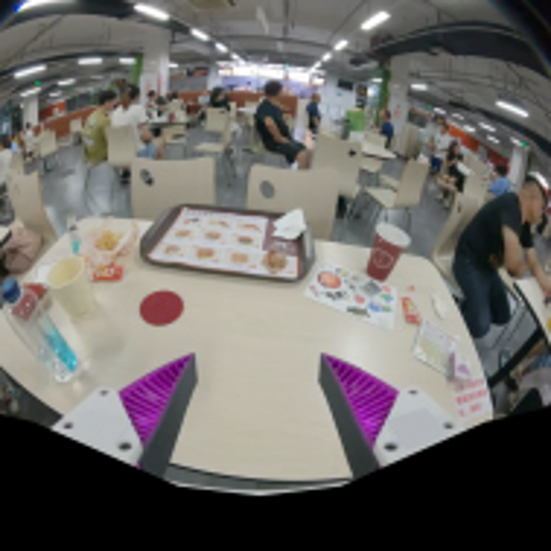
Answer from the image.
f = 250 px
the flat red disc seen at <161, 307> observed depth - 18.0 inches.
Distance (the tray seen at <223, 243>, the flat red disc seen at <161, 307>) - 9.5 inches.
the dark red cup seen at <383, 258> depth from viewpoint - 21.9 inches.
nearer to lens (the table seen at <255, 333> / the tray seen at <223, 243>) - The table.
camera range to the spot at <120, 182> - 107.8 inches.
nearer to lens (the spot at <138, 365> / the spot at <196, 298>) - The spot at <138, 365>.
